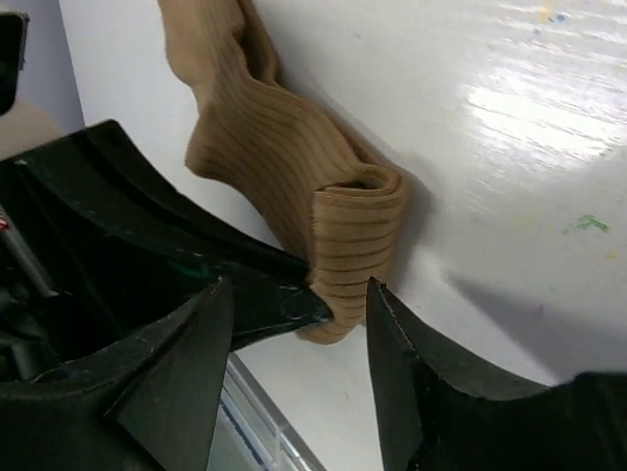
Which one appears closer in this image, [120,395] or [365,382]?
[120,395]

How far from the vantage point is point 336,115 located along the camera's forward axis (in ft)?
0.583

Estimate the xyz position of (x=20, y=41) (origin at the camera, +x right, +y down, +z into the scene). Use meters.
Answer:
(-0.111, -0.074, 0.176)

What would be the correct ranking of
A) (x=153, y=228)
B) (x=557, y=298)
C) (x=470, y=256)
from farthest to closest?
(x=153, y=228) > (x=470, y=256) > (x=557, y=298)

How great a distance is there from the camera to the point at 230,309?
14.4cm

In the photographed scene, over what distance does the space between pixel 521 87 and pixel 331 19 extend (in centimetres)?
7.7

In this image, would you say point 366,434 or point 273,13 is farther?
point 366,434

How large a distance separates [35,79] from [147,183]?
48.7 centimetres

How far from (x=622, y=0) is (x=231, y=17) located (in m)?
0.154

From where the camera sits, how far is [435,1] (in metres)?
0.128

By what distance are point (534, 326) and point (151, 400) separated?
10.5cm

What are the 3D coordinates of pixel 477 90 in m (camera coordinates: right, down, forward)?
(0.044, -0.039, 0.126)

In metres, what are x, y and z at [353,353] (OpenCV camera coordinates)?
(0.018, 0.055, 0.217)

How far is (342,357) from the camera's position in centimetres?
22.6

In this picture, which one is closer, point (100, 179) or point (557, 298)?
point (557, 298)

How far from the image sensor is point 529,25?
110 millimetres

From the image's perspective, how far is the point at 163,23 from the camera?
23.8cm

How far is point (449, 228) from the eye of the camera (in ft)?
0.486

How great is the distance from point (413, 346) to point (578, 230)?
0.184ft

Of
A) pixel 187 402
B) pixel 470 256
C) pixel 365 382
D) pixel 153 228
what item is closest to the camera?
pixel 187 402

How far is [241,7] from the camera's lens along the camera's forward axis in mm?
202

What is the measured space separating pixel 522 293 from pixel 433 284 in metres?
0.034

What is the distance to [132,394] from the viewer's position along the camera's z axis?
0.070 metres
